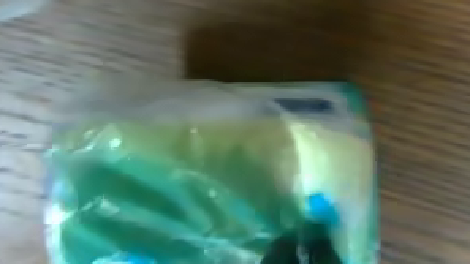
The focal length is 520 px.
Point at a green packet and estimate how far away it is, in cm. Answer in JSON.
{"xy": [198, 166], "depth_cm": 8.7}
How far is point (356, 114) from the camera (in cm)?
9.3
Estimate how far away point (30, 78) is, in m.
0.117
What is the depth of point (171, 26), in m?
0.105
